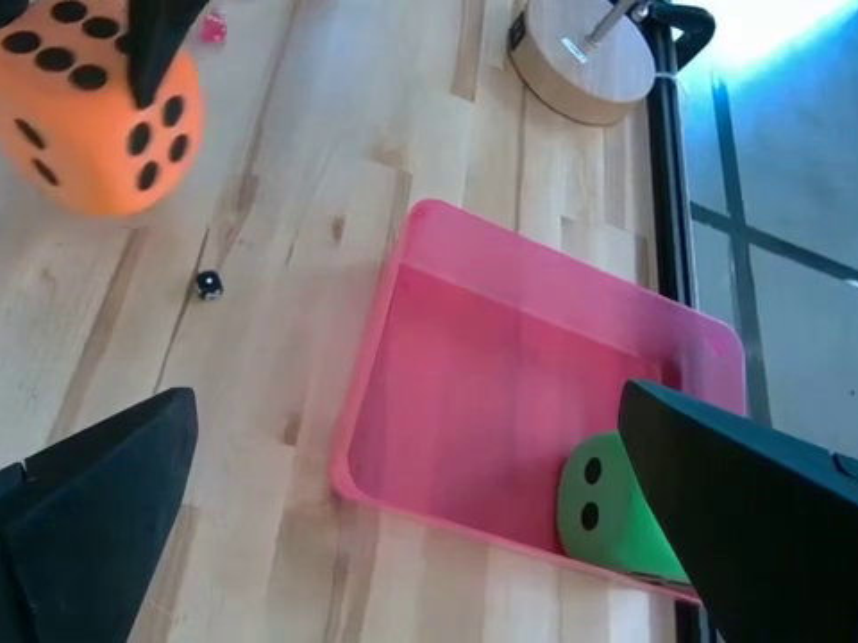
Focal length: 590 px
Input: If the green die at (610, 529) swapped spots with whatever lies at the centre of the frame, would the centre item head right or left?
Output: Right
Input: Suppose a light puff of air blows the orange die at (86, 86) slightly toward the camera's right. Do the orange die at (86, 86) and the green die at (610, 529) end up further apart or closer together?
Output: Closer together
